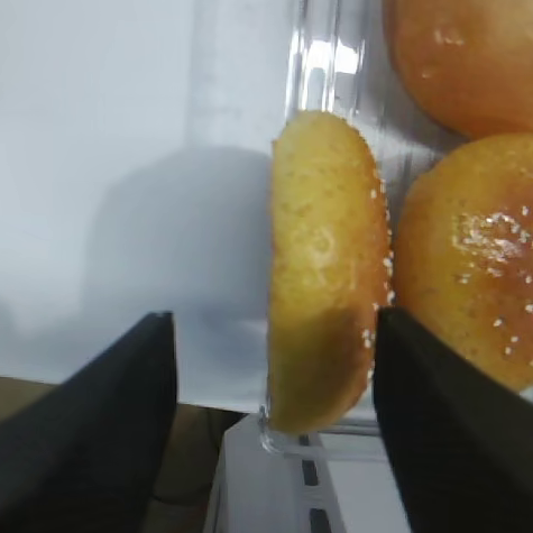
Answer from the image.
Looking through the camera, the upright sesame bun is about 5.0in away.
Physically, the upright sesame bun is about 3.1in in length.
